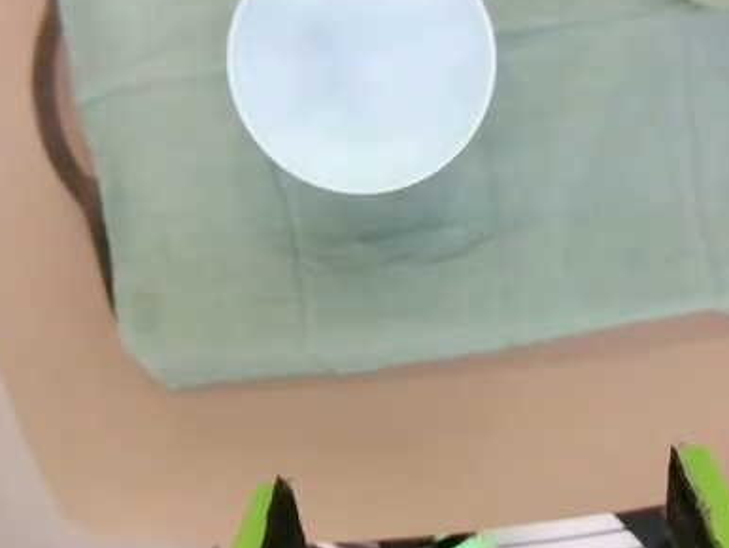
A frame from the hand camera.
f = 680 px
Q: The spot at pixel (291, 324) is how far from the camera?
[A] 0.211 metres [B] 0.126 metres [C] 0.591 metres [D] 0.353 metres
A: [D]
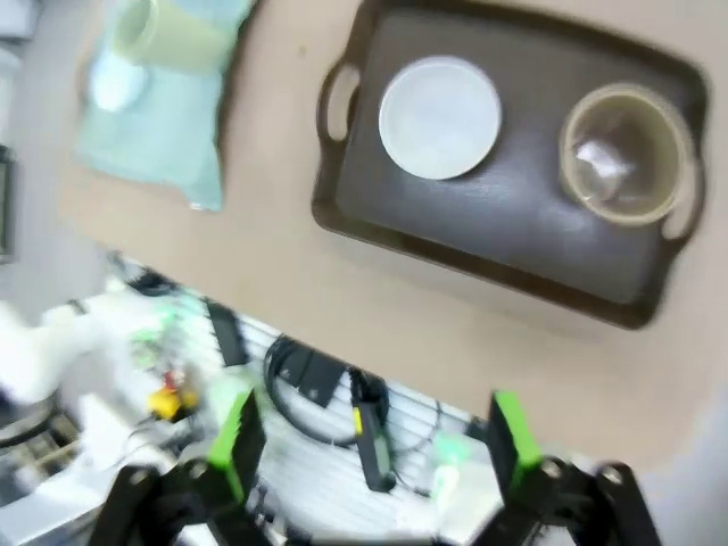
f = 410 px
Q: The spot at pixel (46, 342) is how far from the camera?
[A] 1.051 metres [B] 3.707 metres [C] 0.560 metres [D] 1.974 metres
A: [C]
